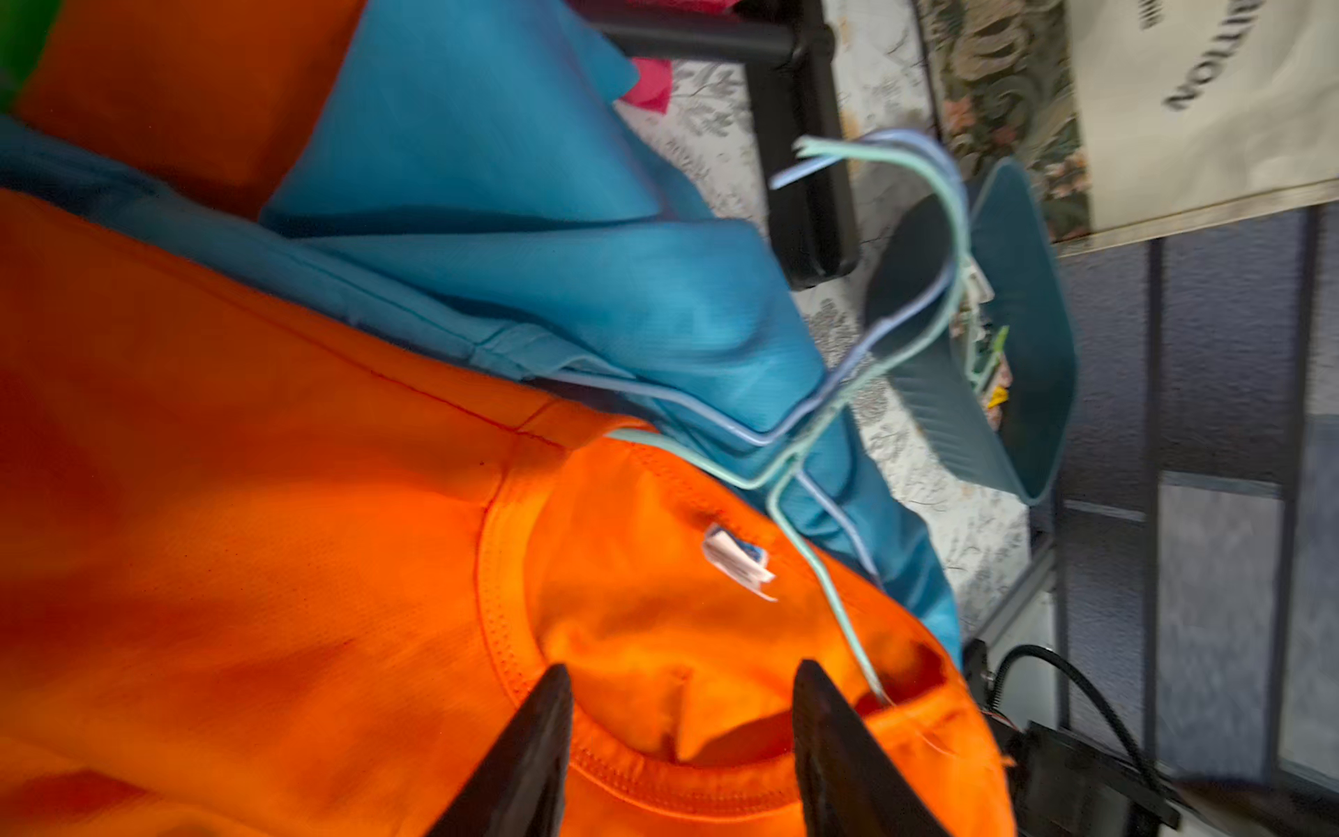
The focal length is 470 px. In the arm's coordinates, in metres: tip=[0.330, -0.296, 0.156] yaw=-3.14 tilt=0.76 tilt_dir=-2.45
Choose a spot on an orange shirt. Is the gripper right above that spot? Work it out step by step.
Orange shirt: at (318, 533)
Going straight down, the gripper lands at: (533, 568)
Error right in the image ≈ -0.059 m
Error up in the image ≈ 0.022 m
Image right, in the arm's axes = (cos(yaw), sin(yaw)) = (cos(-3.14), sin(-3.14)) = (-1.000, -0.002)
Image up, in the arm's axes = (-sin(yaw), cos(yaw)) = (0.002, -1.000)
Move = error right · image right + error up · image up = -0.059 · (-1.000, -0.002) + 0.022 · (0.002, -1.000) = (0.059, -0.022) m
Target = tip + move = (0.330, -0.296) + (0.059, -0.022) = (0.389, -0.318) m
Length of the move = √(0.059² + (-0.022)²) = 0.063 m
Lined up (within 0.02 m)? 0.063 ≥ 0.02, so no
